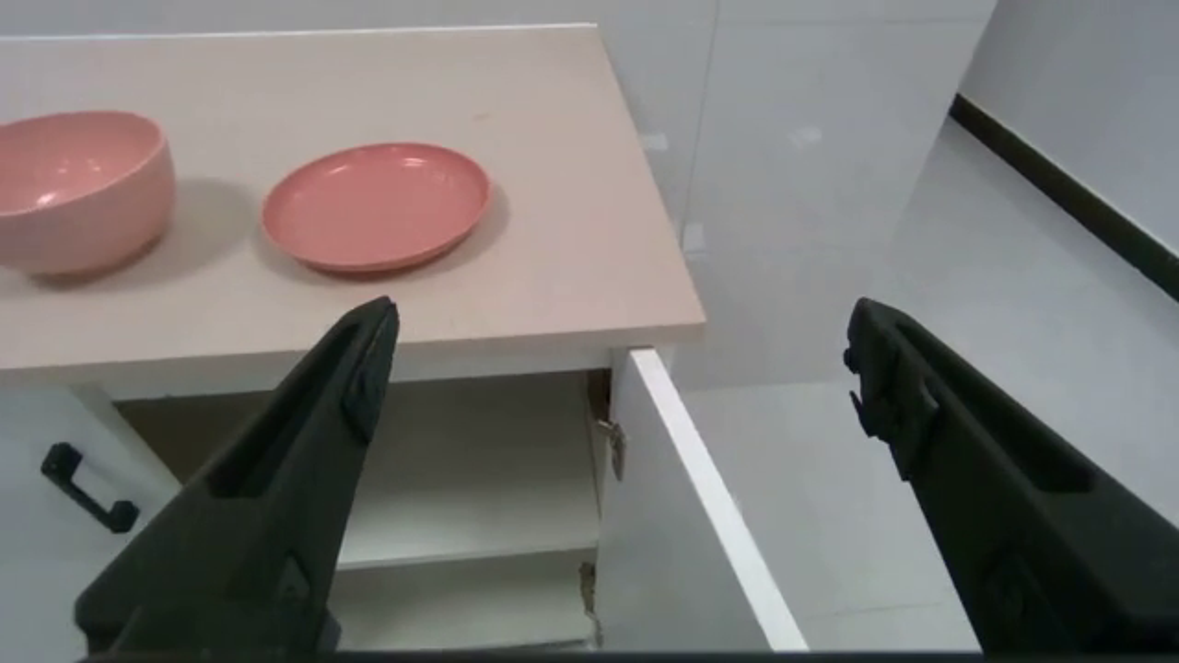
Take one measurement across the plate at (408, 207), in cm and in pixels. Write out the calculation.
Real size ≈ 16.7 cm
Endpoints: (262, 215), (490, 204)
Size in pixels = √((490 − 262)² + (215 − 204)²) = 228 px
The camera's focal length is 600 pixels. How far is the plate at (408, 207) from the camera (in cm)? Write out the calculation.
Distance from the camera = focal length × real size / size in pixels = 600 × 16.7 / 228 = 43.9 cm
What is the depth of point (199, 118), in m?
0.593
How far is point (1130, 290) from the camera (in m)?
1.503
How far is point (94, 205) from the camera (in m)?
0.364
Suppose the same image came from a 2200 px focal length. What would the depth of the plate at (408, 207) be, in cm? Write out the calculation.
Distance from the camera = focal length × real size / size in pixels = 2200 × 16.7 / 228 = 161.1 cm
